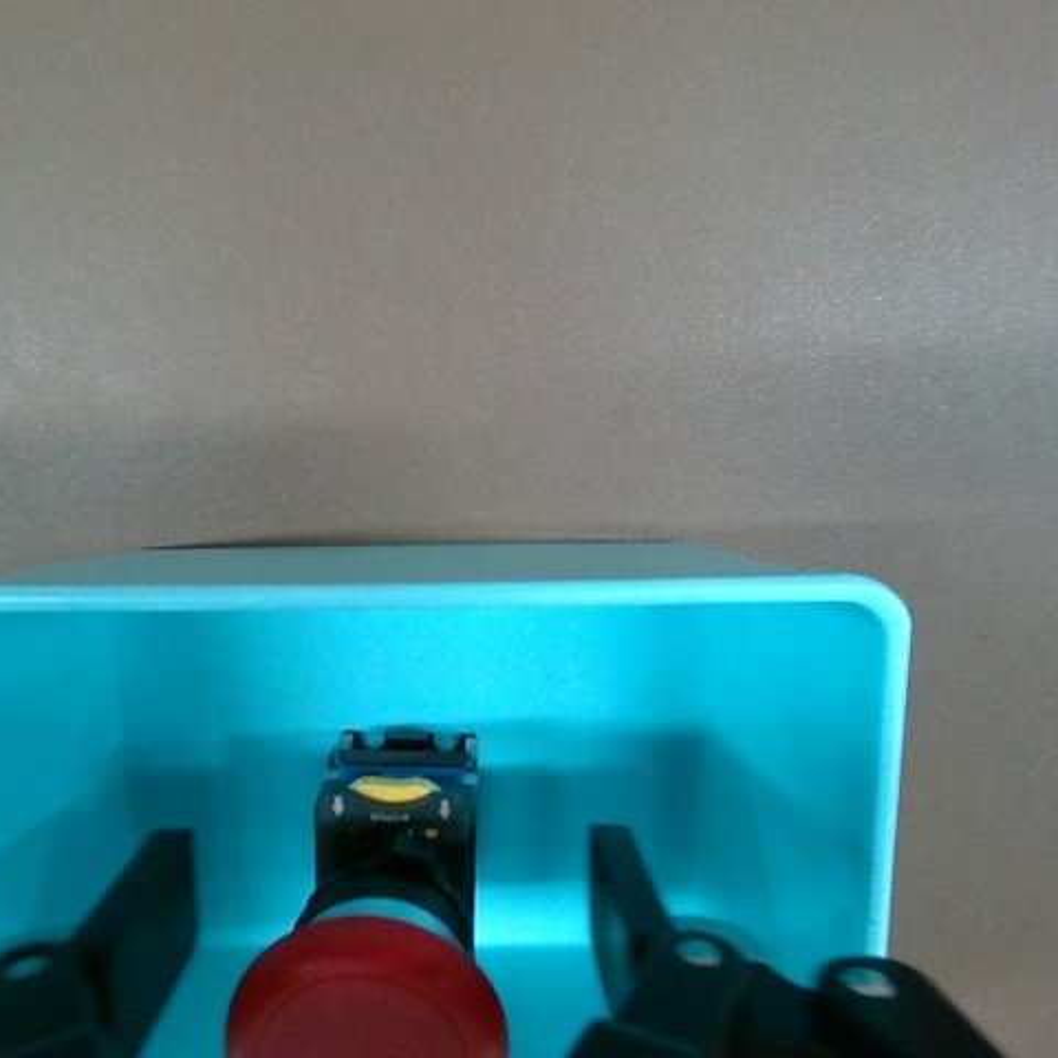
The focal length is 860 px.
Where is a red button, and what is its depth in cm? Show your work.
Position in the image: (364, 986)
Opposite edges: (239, 987), (492, 987)
Span in pixels = 492 − 239 = 253 px
True span ≈ 3.3 cm
Distance from the camera = focal length × true span / span in pixels = 860 × 3.3 / 253 = 11.2 cm
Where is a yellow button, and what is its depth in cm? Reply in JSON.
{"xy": [389, 792], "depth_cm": 14.2}
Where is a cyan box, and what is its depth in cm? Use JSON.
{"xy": [708, 699], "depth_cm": 18.0}
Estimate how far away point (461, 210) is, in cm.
16.8
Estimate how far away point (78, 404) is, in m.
0.176
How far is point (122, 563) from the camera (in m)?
0.153
